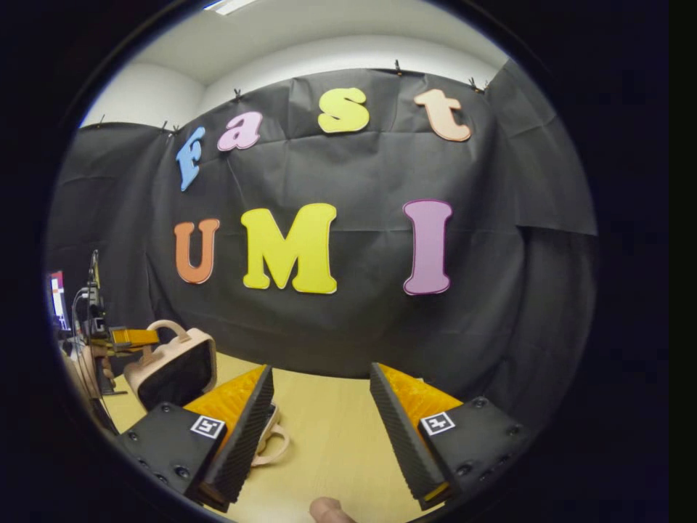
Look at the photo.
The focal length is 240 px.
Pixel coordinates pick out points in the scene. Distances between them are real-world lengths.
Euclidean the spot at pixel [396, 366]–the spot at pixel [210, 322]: 81.7 cm
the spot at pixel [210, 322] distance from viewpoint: 90.2 cm
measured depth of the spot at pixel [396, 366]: 76.5 cm
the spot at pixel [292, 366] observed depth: 83.2 cm
